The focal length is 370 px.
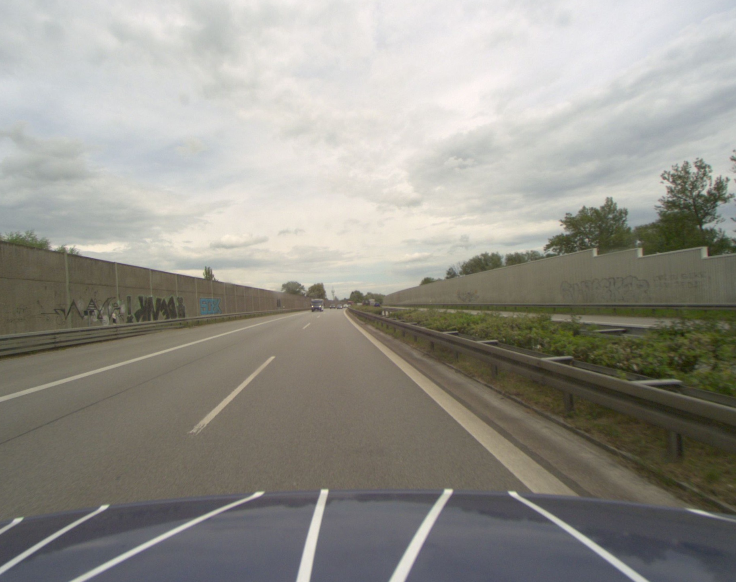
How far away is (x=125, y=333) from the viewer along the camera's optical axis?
17.0m

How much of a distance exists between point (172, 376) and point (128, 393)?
1.58 m

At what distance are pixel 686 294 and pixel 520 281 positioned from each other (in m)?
17.0

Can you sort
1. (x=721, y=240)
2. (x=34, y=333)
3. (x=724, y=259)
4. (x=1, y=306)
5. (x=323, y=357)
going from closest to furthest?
(x=323, y=357)
(x=1, y=306)
(x=34, y=333)
(x=724, y=259)
(x=721, y=240)

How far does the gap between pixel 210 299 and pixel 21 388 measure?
2853cm

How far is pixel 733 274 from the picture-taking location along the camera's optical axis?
19344 millimetres

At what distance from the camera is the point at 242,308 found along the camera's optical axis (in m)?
44.9

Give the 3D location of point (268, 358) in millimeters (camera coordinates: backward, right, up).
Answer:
(-10860, -3128, -2080)

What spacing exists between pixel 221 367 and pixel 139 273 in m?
16.8

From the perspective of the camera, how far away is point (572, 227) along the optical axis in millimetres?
71702

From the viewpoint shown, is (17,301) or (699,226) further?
(699,226)

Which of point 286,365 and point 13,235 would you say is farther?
point 13,235

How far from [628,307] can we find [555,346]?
67.4 feet

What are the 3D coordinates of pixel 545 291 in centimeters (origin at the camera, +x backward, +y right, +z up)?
(-3435, 1513, -17)

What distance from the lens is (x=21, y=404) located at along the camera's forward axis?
574 cm

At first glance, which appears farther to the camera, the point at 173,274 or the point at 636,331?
the point at 173,274

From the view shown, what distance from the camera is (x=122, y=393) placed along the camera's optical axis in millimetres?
6549

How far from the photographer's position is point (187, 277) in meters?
29.4

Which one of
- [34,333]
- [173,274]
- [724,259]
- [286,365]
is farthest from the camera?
[173,274]

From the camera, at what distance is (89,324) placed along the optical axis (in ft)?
53.7

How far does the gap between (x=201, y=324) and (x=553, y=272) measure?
29455mm

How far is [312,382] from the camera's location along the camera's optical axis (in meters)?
7.43

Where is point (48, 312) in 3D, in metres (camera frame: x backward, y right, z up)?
(-14.20, -13.87, -0.92)
